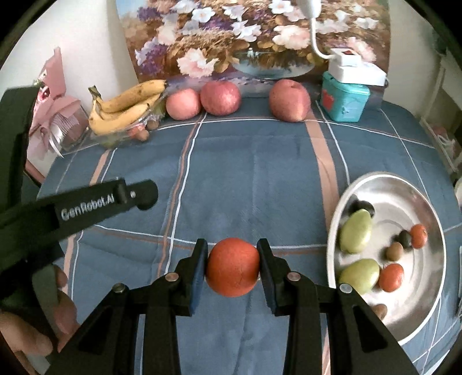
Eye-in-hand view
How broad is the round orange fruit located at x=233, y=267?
3.2 cm

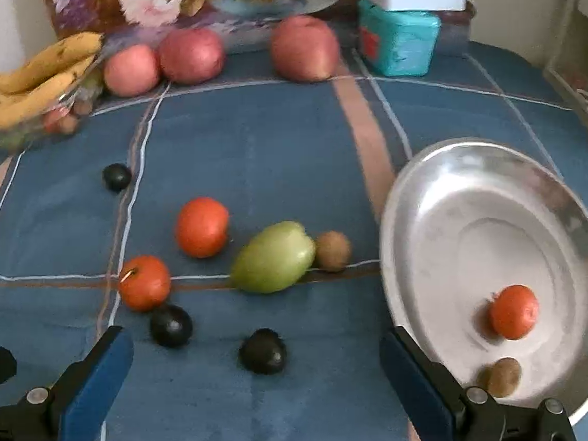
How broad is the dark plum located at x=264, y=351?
2.7 cm

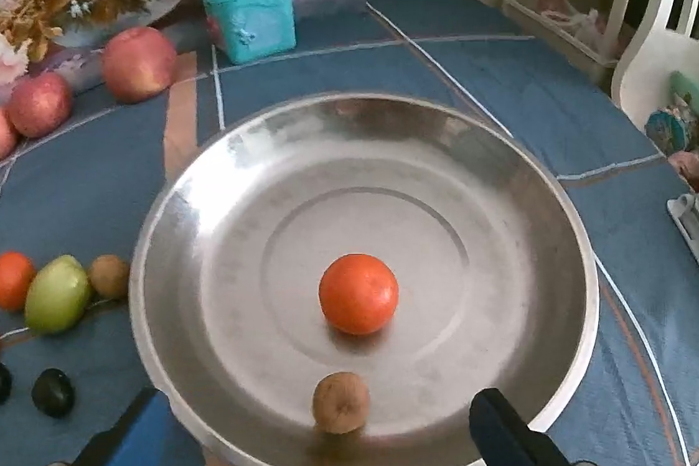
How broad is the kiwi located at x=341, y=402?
2.4 cm

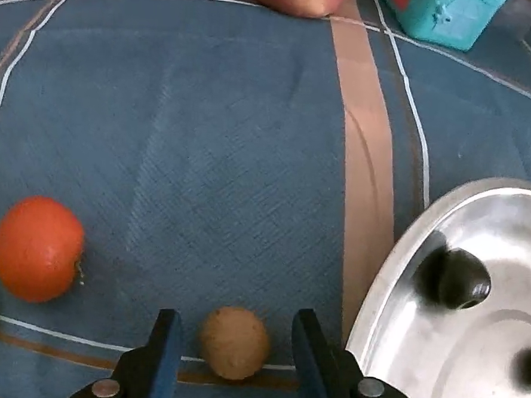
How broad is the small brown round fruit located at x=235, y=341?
2.4 cm

